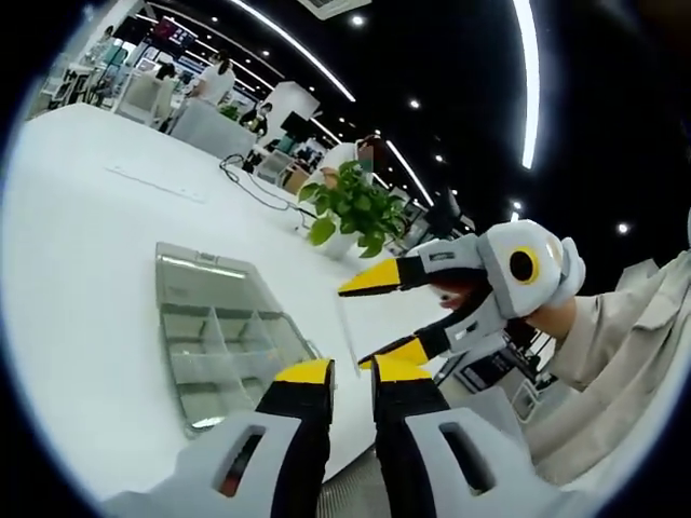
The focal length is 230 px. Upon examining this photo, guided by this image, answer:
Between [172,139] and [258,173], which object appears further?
[258,173]

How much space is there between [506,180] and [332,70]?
13.177 ft

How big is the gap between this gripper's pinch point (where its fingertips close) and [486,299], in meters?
0.122

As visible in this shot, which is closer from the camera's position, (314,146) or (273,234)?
(273,234)

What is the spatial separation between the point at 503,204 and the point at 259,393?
5392 millimetres

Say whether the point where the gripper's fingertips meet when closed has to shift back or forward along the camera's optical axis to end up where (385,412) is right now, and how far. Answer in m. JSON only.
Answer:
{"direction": "back", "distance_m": 0.052}

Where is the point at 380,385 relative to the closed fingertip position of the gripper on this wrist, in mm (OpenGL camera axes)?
(8, 8, 35)

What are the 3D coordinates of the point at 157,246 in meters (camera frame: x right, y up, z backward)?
(-0.241, 0.014, -0.207)

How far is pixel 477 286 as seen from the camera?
0.599 feet

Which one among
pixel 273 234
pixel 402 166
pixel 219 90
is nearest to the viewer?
pixel 273 234

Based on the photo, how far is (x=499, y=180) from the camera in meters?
3.585

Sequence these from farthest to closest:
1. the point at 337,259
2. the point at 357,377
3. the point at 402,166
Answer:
the point at 402,166, the point at 337,259, the point at 357,377

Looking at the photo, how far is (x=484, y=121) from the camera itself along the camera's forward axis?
2.544 m

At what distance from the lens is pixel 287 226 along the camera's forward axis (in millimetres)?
744

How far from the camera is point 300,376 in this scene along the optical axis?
84mm

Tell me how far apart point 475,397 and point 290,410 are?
1.034 feet

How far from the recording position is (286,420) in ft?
0.180

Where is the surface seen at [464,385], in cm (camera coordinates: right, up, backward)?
(154.8, -173.8, -246.0)

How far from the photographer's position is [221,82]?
1420 millimetres

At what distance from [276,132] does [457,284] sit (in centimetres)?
541.8

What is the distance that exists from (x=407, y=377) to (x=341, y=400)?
0.740 feet

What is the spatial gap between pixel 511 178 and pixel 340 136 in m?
4.494

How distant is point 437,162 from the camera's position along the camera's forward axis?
477.2 centimetres

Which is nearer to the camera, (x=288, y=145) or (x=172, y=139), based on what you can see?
(x=172, y=139)

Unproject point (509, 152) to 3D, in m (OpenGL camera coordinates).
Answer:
(2.536, 1.692, -2.713)

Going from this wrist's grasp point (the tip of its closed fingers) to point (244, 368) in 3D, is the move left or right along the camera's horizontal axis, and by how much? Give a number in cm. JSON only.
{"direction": "left", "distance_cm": 11.2}

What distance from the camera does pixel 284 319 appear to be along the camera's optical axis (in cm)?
26.7
